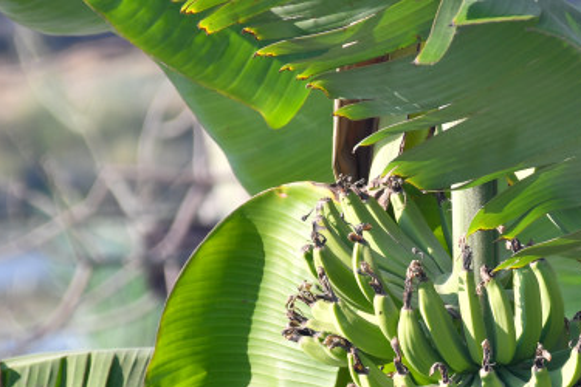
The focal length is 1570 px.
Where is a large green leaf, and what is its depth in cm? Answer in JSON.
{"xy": [239, 376], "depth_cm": 222.6}
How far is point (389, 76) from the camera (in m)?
1.733
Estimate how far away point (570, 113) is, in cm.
181.5
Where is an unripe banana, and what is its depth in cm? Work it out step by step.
Pixel: (471, 308)
Edge pixels: (464, 246), (479, 364)
Apparent size = sqrt((479 - 464)**2 + (364 - 246)**2) = 119 px
Real size ~ 14.2 cm
Distance = focal length * real size / apparent size = 1570 * 14.2 / 119 = 187.3 cm
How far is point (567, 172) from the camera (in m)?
1.827
